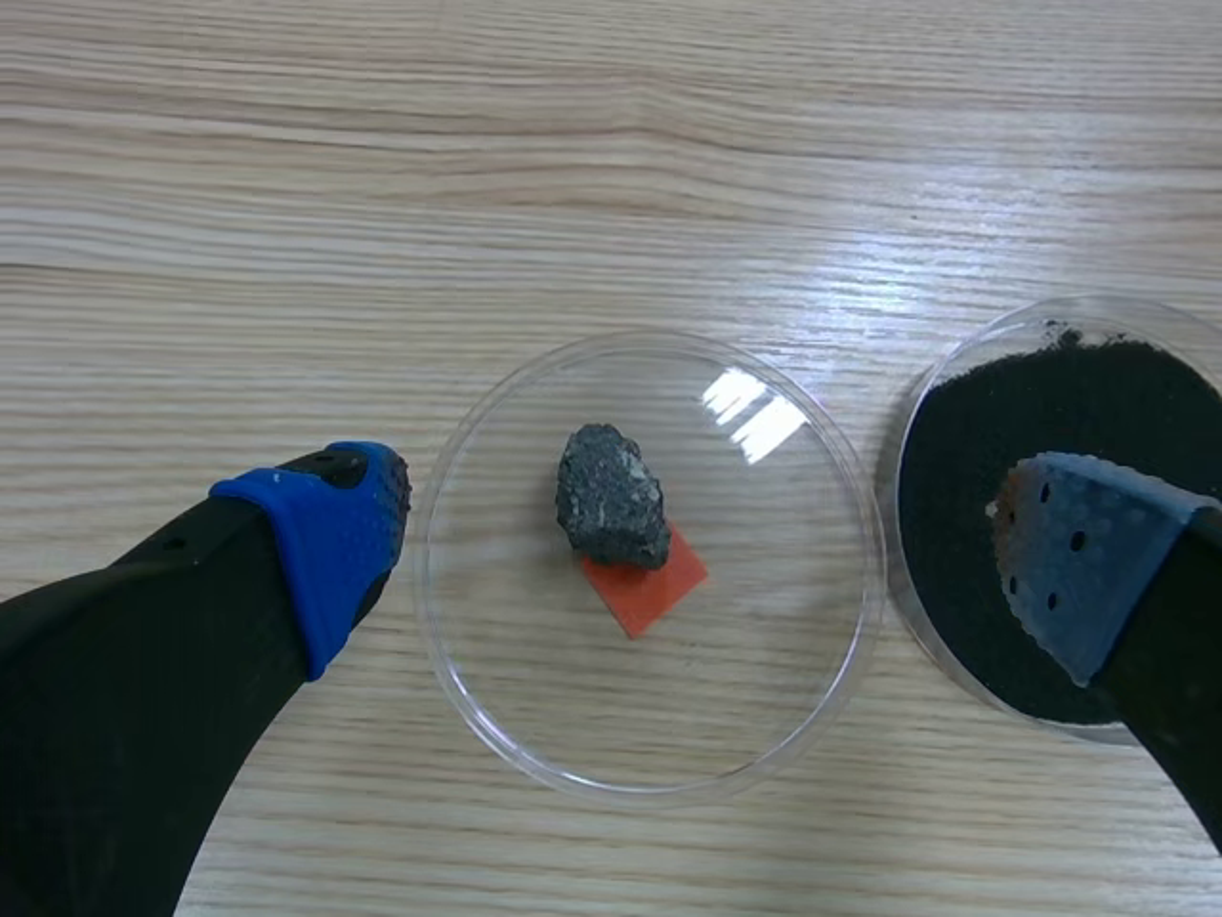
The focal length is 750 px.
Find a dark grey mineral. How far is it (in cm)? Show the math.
Pixel: (608, 497)
Edges: (612, 426), (612, 562)
Apparent size = 562 - 426 = 136 px
Actual size: about 2.6 cm
Distance from the camera = focal length * actual size / apparent size = 750 * 2.6 / 136 = 14.3 cm
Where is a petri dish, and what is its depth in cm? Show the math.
Pixel: (680, 715)
Edges: (551, 784), (746, 356)
Apparent size = sqrt((746 - 551)^2 + (784 - 356)^2) = 470 px
Actual size: about 9.9 cm
Distance from the camera = focal length * actual size / apparent size = 750 * 9.9 / 470 = 15.8 cm
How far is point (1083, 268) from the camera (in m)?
0.172
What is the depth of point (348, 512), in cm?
9.8
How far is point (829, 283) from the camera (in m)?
0.169
